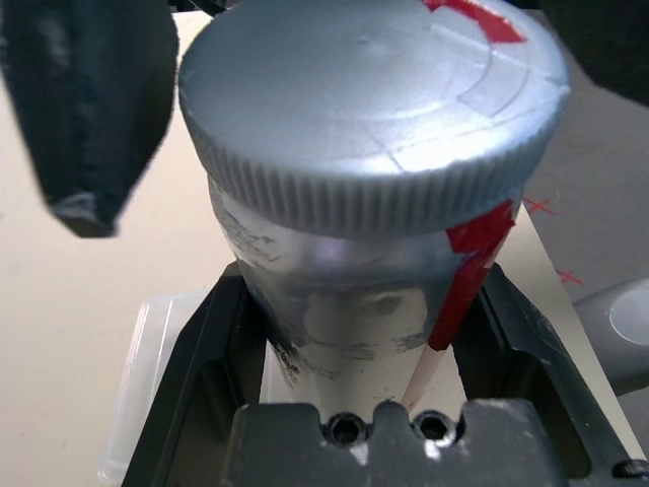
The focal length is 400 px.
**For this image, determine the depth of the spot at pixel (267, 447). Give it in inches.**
about 2.5 in

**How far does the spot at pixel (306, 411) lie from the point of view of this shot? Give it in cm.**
about 6.9 cm

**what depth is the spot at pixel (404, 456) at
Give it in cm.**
about 6.2 cm

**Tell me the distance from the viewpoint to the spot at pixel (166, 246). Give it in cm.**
about 29.3 cm

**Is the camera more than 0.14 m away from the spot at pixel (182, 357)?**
no

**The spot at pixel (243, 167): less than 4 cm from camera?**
no

